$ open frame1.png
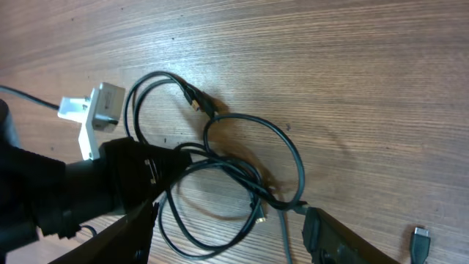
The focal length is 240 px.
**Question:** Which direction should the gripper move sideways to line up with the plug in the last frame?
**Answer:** right

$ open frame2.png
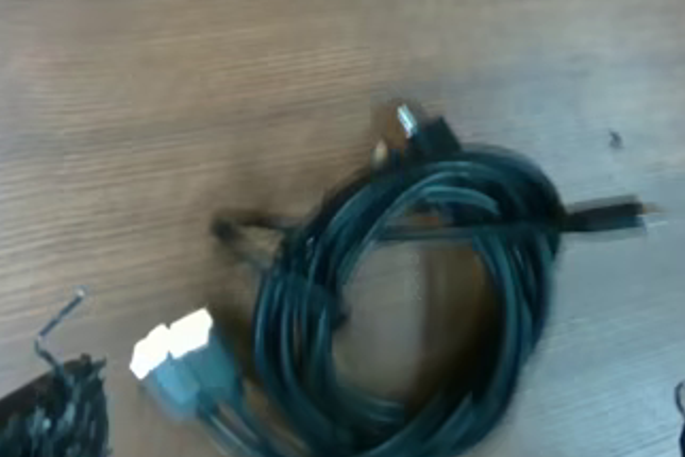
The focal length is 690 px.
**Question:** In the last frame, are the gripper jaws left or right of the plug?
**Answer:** right

